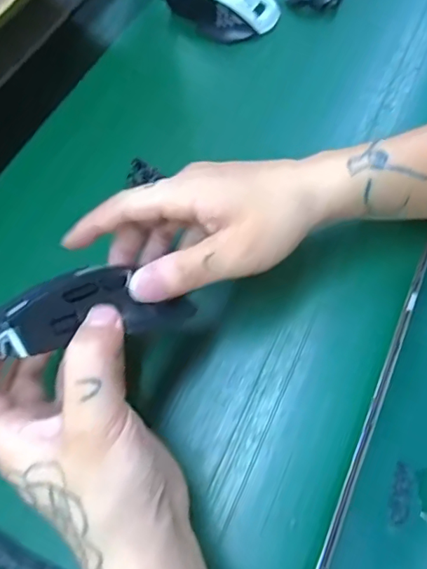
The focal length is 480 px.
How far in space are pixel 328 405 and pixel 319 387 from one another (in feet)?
0.038

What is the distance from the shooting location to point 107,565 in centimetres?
21.9

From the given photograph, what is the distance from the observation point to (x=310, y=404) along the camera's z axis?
309 millimetres

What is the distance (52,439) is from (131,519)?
0.048 m

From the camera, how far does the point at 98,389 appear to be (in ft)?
0.704

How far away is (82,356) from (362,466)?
0.585 feet

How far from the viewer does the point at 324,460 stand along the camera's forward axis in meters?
0.296

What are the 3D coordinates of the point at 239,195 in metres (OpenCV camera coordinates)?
(0.014, -0.049, 0.258)

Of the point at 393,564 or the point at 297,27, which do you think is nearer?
the point at 393,564

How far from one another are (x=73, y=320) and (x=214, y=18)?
0.328 metres

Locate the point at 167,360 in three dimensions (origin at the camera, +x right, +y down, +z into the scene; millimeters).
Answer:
(-29, 48, 337)

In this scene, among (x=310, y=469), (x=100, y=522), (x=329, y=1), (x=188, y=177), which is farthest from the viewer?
(x=329, y=1)

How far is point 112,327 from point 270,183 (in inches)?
4.41

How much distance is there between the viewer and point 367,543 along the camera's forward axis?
0.286 metres

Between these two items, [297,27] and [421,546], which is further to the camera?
[297,27]

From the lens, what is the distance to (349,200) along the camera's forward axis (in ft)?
0.870

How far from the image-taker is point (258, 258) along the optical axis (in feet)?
0.841

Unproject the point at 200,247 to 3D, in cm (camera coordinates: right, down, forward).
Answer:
(-0.6, -2.0, 25.2)

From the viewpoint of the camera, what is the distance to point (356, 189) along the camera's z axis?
0.264 meters

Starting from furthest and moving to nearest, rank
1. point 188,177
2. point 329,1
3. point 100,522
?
point 329,1 → point 188,177 → point 100,522

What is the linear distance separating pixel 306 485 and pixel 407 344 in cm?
10.8

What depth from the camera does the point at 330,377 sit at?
318 millimetres

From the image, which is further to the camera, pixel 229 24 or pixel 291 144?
pixel 291 144
